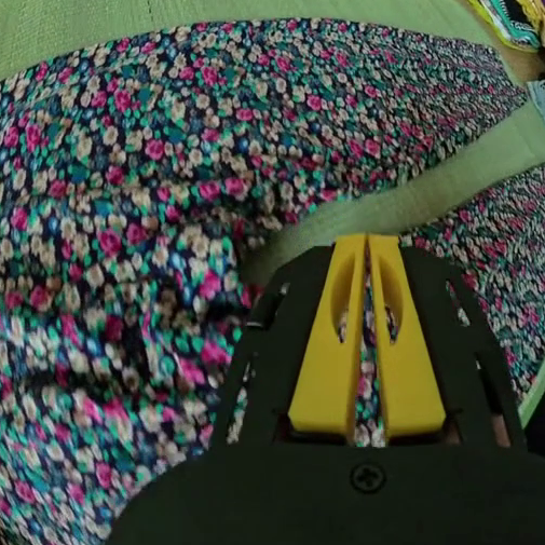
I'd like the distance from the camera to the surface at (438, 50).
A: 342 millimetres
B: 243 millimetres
A: 342 millimetres
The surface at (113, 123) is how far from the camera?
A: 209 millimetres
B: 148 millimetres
A: 209 millimetres
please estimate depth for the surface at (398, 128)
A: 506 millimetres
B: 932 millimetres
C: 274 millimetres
C: 274 millimetres
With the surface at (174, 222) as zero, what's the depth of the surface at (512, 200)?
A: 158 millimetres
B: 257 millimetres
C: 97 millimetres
C: 97 millimetres
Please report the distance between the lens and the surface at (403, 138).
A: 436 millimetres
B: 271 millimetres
B: 271 millimetres
